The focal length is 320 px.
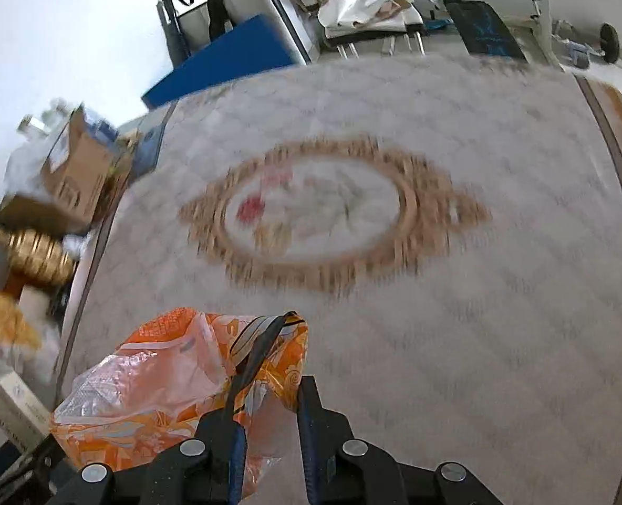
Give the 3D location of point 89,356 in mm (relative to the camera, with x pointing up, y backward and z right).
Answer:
(-152, -401, -346)

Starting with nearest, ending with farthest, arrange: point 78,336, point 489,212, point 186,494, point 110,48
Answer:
point 186,494
point 489,212
point 78,336
point 110,48

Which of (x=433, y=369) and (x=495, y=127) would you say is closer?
(x=433, y=369)

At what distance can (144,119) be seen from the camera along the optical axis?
2.205 ft

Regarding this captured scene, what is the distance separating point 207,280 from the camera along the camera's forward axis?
0.369 m

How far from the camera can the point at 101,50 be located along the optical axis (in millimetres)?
653

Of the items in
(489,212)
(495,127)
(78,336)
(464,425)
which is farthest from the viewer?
(78,336)

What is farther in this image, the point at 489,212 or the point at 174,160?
the point at 174,160

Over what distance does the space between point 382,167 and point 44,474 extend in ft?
1.398

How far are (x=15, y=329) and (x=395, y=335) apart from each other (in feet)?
1.831

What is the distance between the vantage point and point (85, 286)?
47.7cm

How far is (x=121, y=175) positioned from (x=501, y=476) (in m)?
0.750

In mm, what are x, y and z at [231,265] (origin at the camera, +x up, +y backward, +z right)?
(-14, -365, -90)

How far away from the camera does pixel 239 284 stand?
1.143ft

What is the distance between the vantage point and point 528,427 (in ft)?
0.620

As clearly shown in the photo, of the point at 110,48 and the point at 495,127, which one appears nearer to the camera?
the point at 495,127

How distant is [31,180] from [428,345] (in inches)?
23.96

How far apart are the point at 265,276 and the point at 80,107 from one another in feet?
1.662

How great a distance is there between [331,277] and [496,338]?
0.537ft

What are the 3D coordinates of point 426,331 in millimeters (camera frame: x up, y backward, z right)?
(-64, -257, 99)

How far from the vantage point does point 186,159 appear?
507 mm

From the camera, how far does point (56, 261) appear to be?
0.463 metres

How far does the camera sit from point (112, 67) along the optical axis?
703mm
